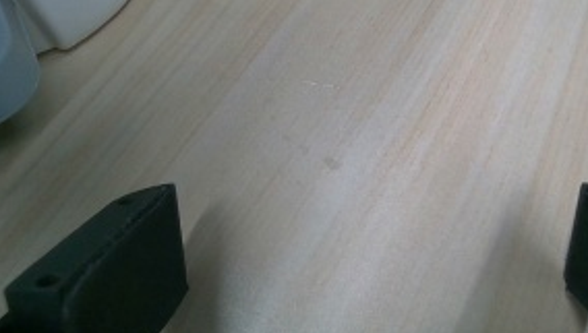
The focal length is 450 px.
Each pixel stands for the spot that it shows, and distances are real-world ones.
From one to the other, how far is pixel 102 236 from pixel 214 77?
72 mm

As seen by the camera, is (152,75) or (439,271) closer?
(439,271)

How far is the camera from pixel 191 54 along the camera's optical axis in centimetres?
13.5

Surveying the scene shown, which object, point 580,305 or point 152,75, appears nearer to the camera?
point 580,305

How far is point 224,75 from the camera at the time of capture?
13.0cm

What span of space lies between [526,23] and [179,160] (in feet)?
0.364

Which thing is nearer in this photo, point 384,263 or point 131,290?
point 131,290

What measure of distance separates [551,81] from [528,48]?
0.043 feet

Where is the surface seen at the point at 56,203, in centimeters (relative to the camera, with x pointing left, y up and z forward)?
(5.7, -0.9, 11.4)

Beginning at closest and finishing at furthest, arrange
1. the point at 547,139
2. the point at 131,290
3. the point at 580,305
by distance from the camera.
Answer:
the point at 131,290 < the point at 580,305 < the point at 547,139

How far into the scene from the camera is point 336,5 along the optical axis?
14.2 cm

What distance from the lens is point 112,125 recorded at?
124mm

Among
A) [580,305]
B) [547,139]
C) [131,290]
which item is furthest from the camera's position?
[547,139]

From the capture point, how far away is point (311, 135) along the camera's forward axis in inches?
4.68

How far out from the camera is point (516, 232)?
10.2 cm

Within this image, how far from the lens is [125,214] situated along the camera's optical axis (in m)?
0.075

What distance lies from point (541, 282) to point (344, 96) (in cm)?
6.8

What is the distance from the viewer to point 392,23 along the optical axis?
0.137 meters

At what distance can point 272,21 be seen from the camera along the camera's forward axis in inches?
5.51

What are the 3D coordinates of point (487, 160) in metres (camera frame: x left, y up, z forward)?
(-0.050, 0.002, 0.112)

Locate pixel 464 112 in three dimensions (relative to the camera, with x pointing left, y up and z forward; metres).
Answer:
(-0.047, 0.015, 0.119)

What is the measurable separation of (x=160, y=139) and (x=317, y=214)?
4.6 centimetres
